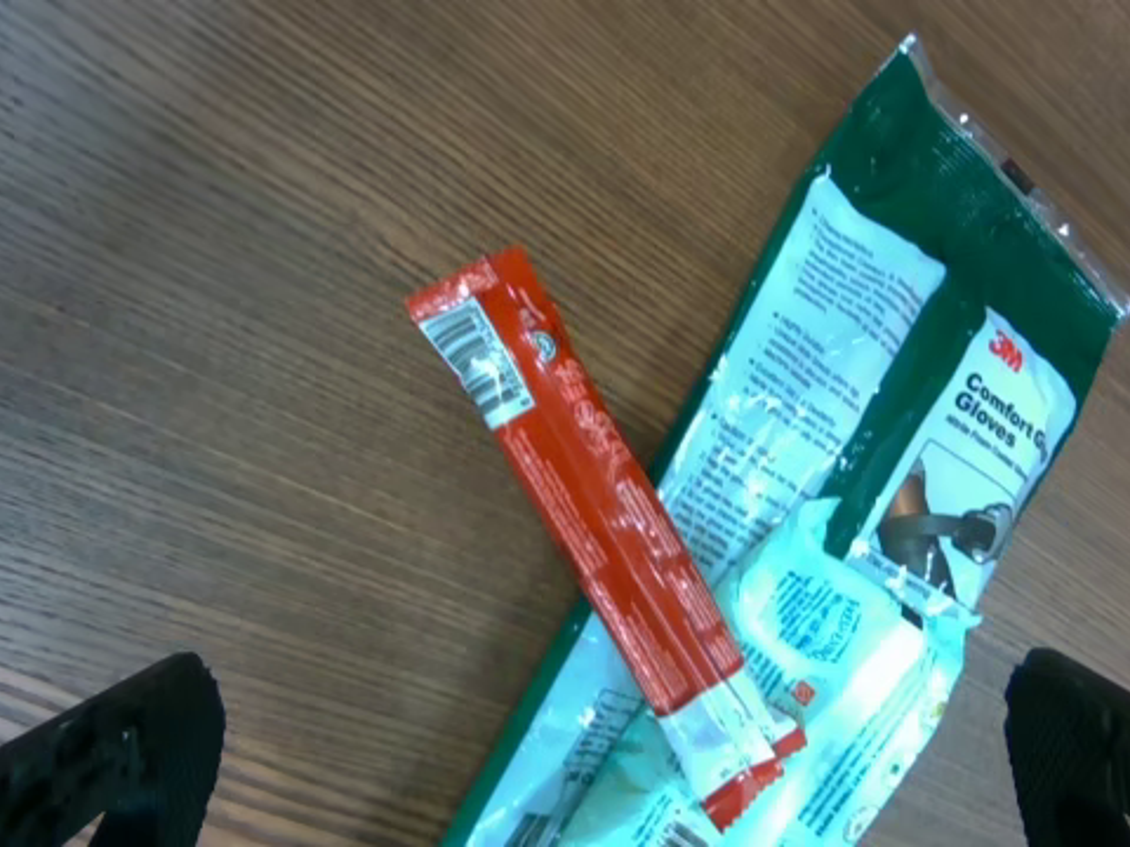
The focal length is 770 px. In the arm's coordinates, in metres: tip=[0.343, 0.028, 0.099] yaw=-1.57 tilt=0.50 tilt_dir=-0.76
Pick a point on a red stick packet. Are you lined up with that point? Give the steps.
Red stick packet: at (488, 318)
Going straight down, the gripper lands at: (462, 512)
Gap right in the picture ≈ 0.006 m
Gap up in the picture ≈ 0.051 m
Picture right, in the arm's axes = (cos(yaw), sin(yaw)) = (cos(-1.57), sin(-1.57)) = (0.001, -1.000)
Picture up, in the arm's axes = (-sin(yaw), cos(yaw)) = (1.000, 0.001)
Move = gap right × picture right + gap up × picture up = 0.006 × (0.001, -1.000) + 0.051 × (1.000, 0.001) = (0.051, -0.006) m
New position = tip + move = (0.343, 0.028) + (0.051, -0.006) = (0.394, 0.022) m
Distance to move = √(0.051² + (-0.006)²) = 0.051 m
Lined up (within 0.02 m)? 0.051 ≥ 0.02, so no
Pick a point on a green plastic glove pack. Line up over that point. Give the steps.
Green plastic glove pack: at (869, 434)
Going straight down, the gripper lands at: (462, 512)
Gap right in the picture ≈ 0.119 m
Gap up in the picture ≈ 0.018 m
Picture right, in the arm's axes = (cos(yaw), sin(yaw)) = (cos(-1.57), sin(-1.57)) = (0.001, -1.000)
Picture up, in the arm's axes = (-sin(yaw), cos(yaw)) = (1.000, 0.001)
Move = gap right × picture right + gap up × picture up = 0.119 × (0.001, -1.000) + 0.018 × (1.000, 0.001) = (0.018, -0.119) m
New position = tip + move = (0.343, 0.028) + (0.018, -0.119) = (0.361, -0.091) m
Distance to move = √(0.018² + (-0.119)²) = 0.120 m
Lined up before moving (within 0.02 m)? 0.120 ≥ 0.02, so no
